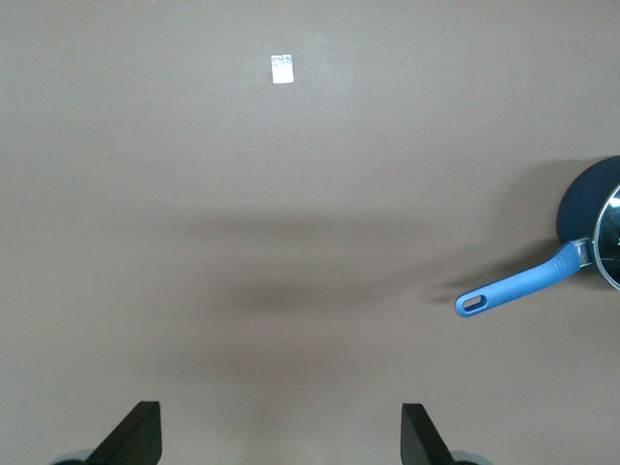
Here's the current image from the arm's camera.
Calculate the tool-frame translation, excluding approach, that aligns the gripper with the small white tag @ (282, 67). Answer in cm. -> left 2.1, up 25.7
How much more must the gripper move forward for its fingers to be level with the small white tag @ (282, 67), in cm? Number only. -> 33.8
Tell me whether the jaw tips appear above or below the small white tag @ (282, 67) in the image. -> below
